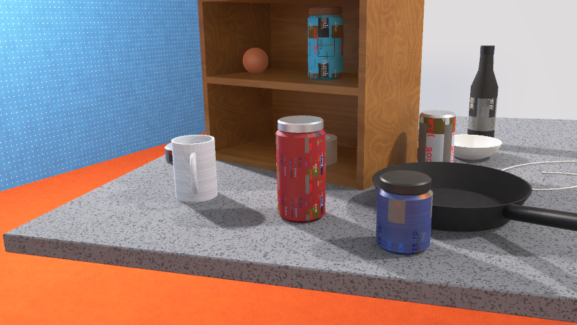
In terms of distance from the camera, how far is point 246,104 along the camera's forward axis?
123.2cm

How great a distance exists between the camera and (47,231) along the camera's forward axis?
0.772 metres

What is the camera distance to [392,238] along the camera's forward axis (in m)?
0.667

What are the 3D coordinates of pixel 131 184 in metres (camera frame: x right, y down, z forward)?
(-0.299, 0.041, 0.994)

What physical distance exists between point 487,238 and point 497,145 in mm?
428

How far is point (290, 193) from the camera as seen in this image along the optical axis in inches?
30.41

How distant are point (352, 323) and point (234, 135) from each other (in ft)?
3.028

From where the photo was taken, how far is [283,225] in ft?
2.556

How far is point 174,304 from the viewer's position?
76.59 inches

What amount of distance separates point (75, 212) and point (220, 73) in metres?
0.456

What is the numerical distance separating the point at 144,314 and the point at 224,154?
1005 millimetres

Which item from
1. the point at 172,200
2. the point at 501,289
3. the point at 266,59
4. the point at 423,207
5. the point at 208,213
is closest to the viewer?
the point at 501,289

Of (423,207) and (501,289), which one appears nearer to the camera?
(501,289)

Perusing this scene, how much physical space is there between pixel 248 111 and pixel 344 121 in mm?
232

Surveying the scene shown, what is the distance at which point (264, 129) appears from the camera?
1295 millimetres

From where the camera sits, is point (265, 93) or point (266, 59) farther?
point (265, 93)

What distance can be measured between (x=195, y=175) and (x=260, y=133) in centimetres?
46.5

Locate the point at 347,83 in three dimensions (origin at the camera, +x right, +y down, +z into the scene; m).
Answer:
(0.108, -0.144, 0.955)

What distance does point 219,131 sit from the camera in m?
1.177

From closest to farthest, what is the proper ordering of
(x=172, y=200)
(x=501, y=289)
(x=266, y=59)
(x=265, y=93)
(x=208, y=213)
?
(x=501, y=289) < (x=208, y=213) < (x=172, y=200) < (x=266, y=59) < (x=265, y=93)

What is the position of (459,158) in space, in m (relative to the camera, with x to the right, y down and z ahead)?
(0.370, -0.009, 1.131)

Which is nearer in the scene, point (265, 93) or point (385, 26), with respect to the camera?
point (385, 26)

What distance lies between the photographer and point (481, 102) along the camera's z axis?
119.0 centimetres
